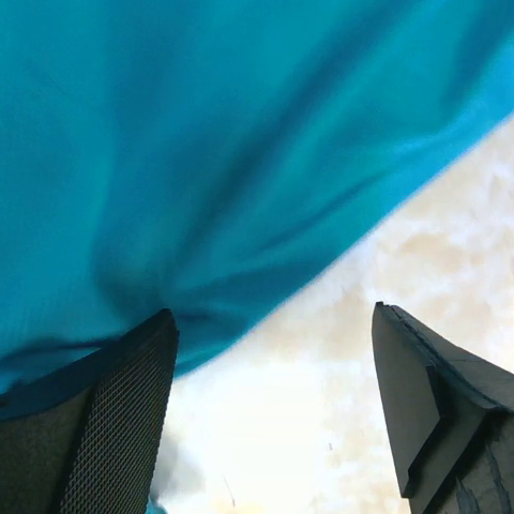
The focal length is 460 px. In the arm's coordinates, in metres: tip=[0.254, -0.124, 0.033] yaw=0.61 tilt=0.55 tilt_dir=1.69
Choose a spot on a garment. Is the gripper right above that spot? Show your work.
Garment: at (103, 161)
Spot straight below the gripper: (265, 293)
Gap right in the picture ~ -0.048 m
Gap up in the picture ~ 0.050 m
Picture right, in the arm's axes = (cos(yaw), sin(yaw)) = (cos(0.61), sin(0.61)) = (0.820, 0.573)
Picture up, in the arm's axes = (-sin(yaw), cos(yaw)) = (-0.573, 0.820)
Move = gap right * picture right + gap up * picture up = -0.048 * (0.820, 0.573) + 0.050 * (-0.573, 0.820) = (-0.068, 0.013) m
Target = tip + move = (0.254, -0.124) + (-0.068, 0.013) = (0.186, -0.111) m
Distance to move = sqrt((-0.068)**2 + 0.013**2) = 0.069 m
Lined up (within 0.02 m)? 0.069 >= 0.02, so no
